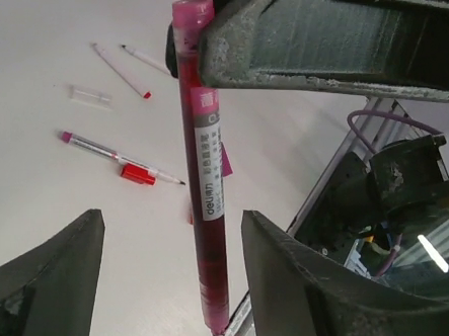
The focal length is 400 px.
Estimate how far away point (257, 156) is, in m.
0.495
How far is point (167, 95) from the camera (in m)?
0.462
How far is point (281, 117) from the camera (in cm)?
54.4
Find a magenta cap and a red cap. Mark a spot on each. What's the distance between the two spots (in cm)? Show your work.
Magenta cap: pixel (191, 13), depth ≈ 8.7 cm
Red cap: pixel (133, 172), depth ≈ 39.1 cm
Difference in the image plane ≈ 5.8 cm
Depth difference = 39.1 − 8.7 = 30.4 cm
Total distance = √(difference in the image plane² + depth difference²) = √(5.8² + 30.4²) = 30.9 cm
